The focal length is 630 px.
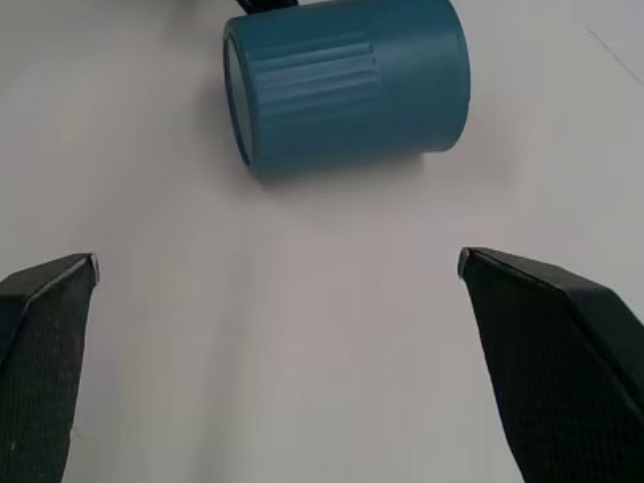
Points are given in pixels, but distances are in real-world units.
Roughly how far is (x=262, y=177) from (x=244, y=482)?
0.12 m

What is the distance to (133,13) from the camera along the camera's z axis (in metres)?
0.32

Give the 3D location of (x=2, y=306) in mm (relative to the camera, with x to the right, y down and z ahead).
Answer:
(-37, 8, 69)

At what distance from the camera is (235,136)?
0.28 m

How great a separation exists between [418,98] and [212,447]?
0.16 metres

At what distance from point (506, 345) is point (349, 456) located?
0.16 m

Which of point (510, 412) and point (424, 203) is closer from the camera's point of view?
point (510, 412)

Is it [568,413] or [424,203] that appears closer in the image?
[568,413]

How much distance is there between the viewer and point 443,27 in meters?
0.25

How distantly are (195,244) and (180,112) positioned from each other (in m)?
0.07

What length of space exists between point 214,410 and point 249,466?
0.02 metres

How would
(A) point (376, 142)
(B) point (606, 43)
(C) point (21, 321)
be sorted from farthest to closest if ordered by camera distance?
1. (B) point (606, 43)
2. (A) point (376, 142)
3. (C) point (21, 321)

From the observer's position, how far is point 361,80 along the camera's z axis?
24.4 cm

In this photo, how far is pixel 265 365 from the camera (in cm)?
25.1

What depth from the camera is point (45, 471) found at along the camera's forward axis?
0.239 feet

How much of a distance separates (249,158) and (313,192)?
4.2 centimetres

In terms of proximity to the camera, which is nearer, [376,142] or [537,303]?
[537,303]

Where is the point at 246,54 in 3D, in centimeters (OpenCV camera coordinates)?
(-2.9, -7.2, 23.8)

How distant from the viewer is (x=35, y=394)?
0.07 meters

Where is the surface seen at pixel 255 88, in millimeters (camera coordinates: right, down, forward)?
(-25, -58, 236)

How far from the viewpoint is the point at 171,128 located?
295mm

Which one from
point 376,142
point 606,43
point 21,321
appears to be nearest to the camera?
point 21,321

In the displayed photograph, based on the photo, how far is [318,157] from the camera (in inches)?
10.11
